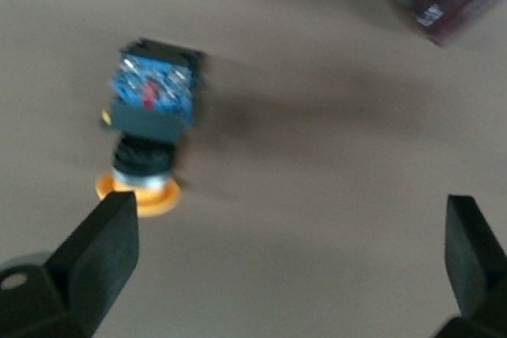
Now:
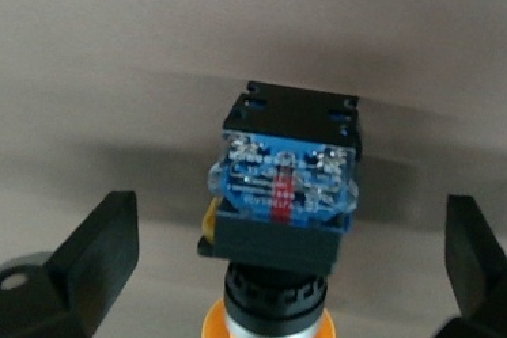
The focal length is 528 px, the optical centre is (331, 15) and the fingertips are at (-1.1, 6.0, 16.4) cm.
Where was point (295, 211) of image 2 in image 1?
[156, 104]
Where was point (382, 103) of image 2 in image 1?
[219, 58]
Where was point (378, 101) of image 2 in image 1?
[217, 56]
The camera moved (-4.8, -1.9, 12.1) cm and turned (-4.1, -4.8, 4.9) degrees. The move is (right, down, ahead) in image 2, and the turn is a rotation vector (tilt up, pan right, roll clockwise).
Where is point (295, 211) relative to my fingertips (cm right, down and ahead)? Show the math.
Match in image 1: (156, 104)
Lens distortion: small
Corrected for the turn = (156, 104) rotated by (4.1, 4.8, -4.9) degrees = (212, 76)
Parallax in y = 76 - 211 = -135 px
Pixels from centre = 76 - 15 = 61 px
Depth = (focal length * move down - pixels from centre * move ahead) / parallax = (528 * (-1.9) - 61 * 12.1) / (-135) = (-1003.2 - 738.1) / (-135) = -1741.3 / (-135) = 12.9 cm
Right of the camera = (x - centre x) * depth / focal length = (295 - 331) * 12.9 / 528 = -0.9 cm
Down from the camera = (y - centre y) * depth / focal length = (211 - 15) * 12.9 / 528 = 4.8 cm
Offset = (right, down, depth) - fingertips = (-0.9, 4.8, 12.9) - (-1.1, 6.0, 16.4) = (0.2, -1.2, -3.5) cm
If I closed now, would that point be between the fingertips? maybe
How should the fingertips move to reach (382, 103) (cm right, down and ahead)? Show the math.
Match in image 1: (219, 58)
Lens distortion: small
Corrected for the turn = (219, 58) rotated by (4.1, 4.8, -4.9) degrees = (267, 27)
Parallax in x = 267 - 382 = -115 px
Pixels from centre = 267 - 331 = -64 px
Depth = (focal length * move right - pixels from centre * move ahead) / parallax = (528 * (-4.8) - (-64) * 12.1) / (-115) = (-2534.4 - (-774.4)) / (-115) = -1760 / (-115) = 15.3 cm
Right of the camera = (x - centre x) * depth / focal length = (382 - 331) * 15.3 / 528 = 1.5 cm
Down from the camera = (y - centre y) * depth / focal length = (103 - 15) * 15.3 / 528 = 2.6 cm
Offset = (right, down, depth) - fingertips = (1.5, 2.6, 15.3) - (-1.1, 6.0, 16.4) = (2.6, -3.4, -1.1) cm
If I closed now, would that point be between the fingertips? no
